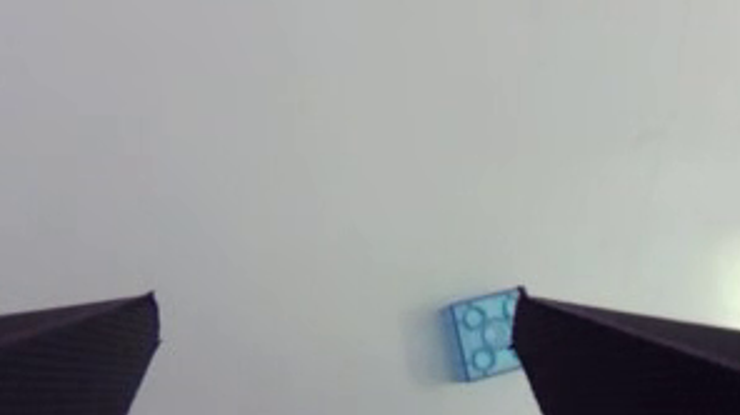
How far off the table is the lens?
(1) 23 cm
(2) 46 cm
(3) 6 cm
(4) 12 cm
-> 1
